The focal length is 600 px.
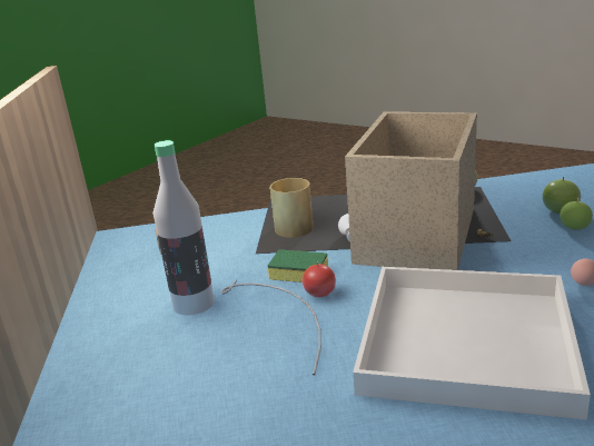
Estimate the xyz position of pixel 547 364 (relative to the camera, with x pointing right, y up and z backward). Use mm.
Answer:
(356, -200, -854)

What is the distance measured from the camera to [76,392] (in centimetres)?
90.1

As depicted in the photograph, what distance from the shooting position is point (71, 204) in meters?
1.249

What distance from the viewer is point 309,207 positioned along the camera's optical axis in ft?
4.260

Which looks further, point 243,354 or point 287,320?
point 287,320

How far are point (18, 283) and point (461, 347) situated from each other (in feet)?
2.192

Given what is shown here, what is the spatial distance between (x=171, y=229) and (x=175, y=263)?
62 millimetres

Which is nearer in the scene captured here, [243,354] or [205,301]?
[243,354]

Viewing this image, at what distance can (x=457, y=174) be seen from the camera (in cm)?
101.9

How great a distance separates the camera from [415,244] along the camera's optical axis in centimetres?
110.4

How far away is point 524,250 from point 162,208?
683mm

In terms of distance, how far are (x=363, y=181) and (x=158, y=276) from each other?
1.464 feet

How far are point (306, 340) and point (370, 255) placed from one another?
0.843 ft

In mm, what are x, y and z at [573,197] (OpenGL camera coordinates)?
(576, 53, -1249)

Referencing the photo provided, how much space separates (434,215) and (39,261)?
0.677 m

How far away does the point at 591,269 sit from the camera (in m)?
1.004

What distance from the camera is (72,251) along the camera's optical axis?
3.974 feet

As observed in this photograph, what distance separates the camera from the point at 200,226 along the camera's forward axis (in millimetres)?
1026

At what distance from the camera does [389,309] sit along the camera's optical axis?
39.94 inches

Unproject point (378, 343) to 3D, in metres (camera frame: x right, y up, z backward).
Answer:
(0.126, -0.186, -0.935)
